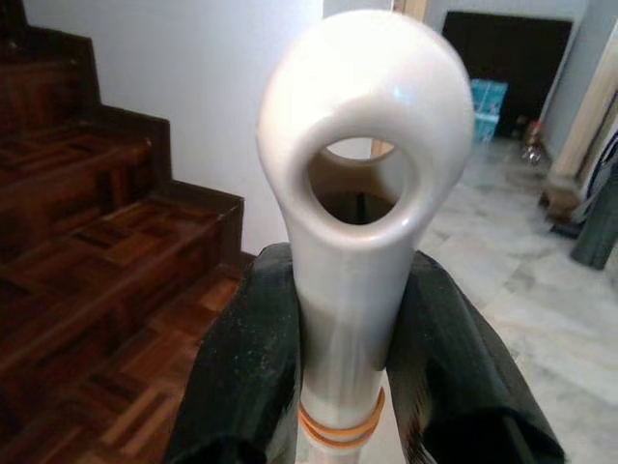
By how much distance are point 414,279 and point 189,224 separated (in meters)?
0.912

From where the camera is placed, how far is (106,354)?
0.775 metres

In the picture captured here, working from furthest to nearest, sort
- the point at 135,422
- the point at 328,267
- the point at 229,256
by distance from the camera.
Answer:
the point at 229,256, the point at 135,422, the point at 328,267

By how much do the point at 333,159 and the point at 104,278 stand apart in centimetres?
82.3

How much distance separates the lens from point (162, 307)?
0.869 meters

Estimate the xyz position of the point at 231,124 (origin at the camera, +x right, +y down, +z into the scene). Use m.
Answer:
(-0.180, -0.231, 0.859)

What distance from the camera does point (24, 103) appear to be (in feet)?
2.880

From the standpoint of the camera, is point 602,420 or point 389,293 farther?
point 602,420

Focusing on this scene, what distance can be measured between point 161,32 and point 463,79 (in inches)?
36.85

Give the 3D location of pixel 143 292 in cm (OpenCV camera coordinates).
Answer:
(-34.8, 12.7, 80.3)

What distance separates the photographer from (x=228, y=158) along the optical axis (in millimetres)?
899

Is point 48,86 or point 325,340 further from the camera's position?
point 48,86

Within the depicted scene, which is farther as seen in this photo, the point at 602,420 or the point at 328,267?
the point at 602,420

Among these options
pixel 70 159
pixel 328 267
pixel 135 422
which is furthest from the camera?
pixel 70 159

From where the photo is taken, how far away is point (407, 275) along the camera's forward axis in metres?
0.073

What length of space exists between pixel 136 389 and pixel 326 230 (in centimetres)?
81.9

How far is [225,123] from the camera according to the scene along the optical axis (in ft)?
2.834

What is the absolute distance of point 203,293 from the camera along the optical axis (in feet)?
3.089

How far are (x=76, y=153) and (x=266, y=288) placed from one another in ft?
3.165

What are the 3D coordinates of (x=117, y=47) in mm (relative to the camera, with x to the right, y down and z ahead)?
(-449, -417, 896)

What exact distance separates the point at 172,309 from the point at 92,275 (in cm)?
18.6

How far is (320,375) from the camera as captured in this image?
8.3cm

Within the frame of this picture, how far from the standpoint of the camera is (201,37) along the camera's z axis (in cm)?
81.1
